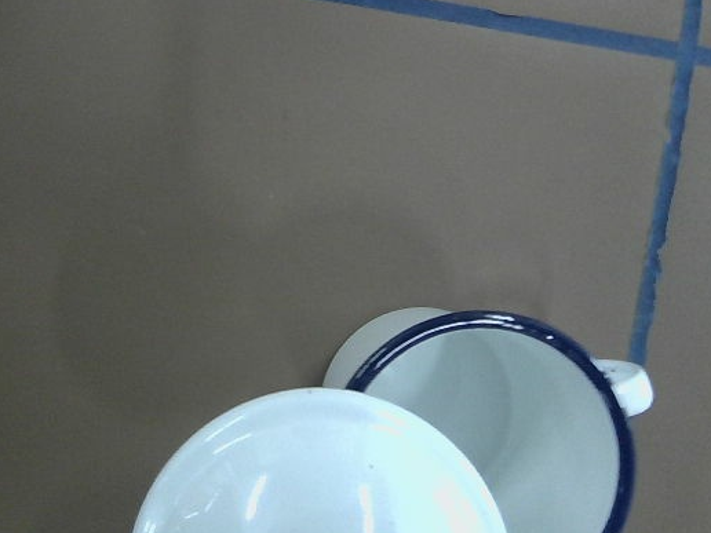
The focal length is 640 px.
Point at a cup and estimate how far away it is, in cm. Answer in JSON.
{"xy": [536, 412], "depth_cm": 27.3}
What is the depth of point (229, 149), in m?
0.32
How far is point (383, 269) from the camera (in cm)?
32.2
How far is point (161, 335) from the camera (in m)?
0.32
